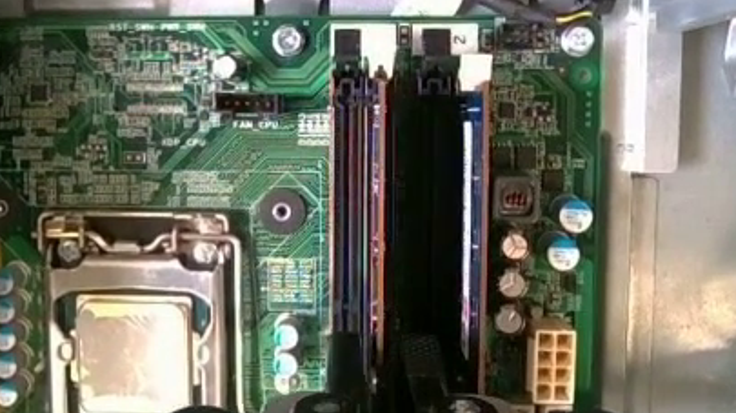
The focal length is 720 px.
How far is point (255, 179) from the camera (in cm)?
18.5
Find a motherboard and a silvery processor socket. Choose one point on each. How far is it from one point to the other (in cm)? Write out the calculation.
Motherboard: pixel (37, 237), depth ≈ 18.7 cm
Silvery processor socket: pixel (140, 282), depth ≈ 18.4 cm
Gap in the image plane ≈ 3.0 cm
Depth gap = 18.7 - 18.4 = 0.3 cm
Straight-line distance = sqrt(gap in the image plane^2 + depth gap^2) = sqrt(3.0^2 + 0.3^2) = 3.0 cm
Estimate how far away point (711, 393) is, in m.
0.201
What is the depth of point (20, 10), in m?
0.192
